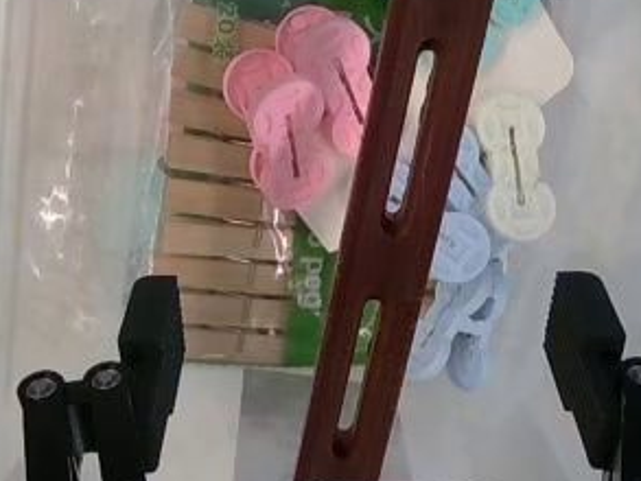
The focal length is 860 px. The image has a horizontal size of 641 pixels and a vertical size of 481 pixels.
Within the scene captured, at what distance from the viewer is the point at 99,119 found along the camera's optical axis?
0.347 metres

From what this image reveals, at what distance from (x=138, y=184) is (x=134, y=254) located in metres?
0.031

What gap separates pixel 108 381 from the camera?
0.155 meters

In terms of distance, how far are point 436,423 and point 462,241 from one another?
0.104 metres

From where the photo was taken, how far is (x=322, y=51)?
1.027 feet

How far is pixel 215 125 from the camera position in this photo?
1.079 ft

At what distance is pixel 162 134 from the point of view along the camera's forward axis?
1.114 feet

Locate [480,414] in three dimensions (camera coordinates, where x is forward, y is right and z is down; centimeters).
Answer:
(38.7, 7.1, 7.7)

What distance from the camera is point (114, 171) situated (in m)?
0.356

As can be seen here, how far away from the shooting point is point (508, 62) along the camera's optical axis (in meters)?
0.329

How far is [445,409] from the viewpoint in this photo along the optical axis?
15.32 inches

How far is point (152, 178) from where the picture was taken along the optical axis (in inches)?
13.73

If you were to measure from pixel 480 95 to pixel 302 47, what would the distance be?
7.1cm

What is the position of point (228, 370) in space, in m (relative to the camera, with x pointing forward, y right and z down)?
(0.379, -0.040, 0.057)

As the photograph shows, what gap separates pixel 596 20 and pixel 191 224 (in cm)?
18.3

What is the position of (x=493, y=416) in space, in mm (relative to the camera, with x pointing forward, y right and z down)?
(386, 77, 78)
